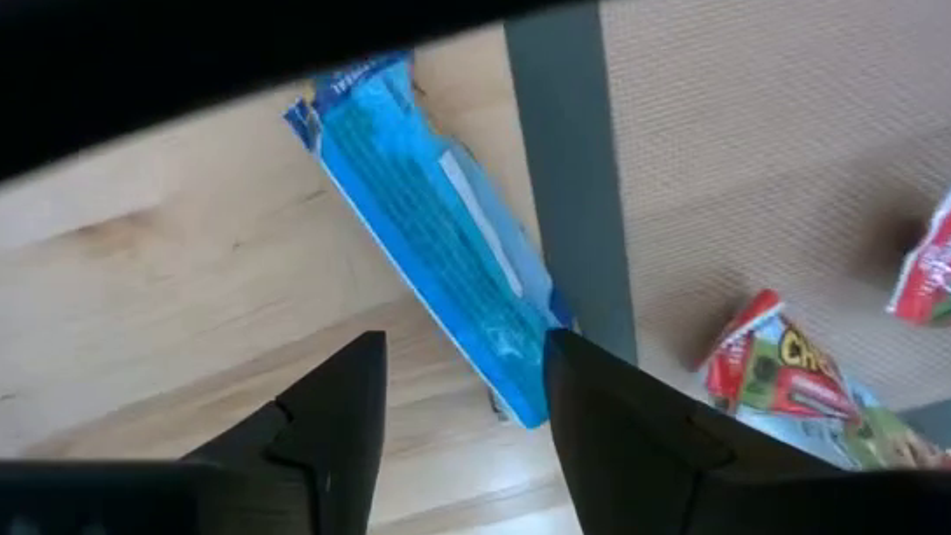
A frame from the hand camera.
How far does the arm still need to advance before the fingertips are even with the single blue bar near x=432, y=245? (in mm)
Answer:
40 mm more.
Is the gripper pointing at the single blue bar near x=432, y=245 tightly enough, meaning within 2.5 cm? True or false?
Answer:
true
